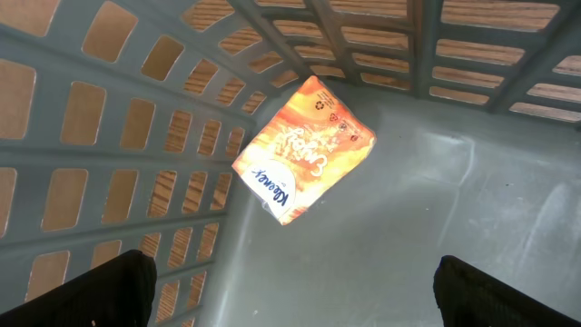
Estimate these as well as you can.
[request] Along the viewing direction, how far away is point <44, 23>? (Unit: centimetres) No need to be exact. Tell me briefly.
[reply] About 9 cm.
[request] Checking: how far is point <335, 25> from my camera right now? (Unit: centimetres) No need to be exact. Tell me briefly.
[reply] Depth: 11 cm.
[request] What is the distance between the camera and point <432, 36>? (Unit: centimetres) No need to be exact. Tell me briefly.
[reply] Looks like 10 cm.
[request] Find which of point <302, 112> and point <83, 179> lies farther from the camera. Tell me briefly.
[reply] Farther: point <302, 112>
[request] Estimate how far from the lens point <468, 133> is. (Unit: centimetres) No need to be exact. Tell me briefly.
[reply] It's 16 cm away.
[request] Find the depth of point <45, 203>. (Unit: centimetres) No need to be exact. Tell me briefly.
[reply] Roughly 11 cm from the viewpoint.
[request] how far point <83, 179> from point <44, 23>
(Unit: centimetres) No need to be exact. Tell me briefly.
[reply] approx 6 cm
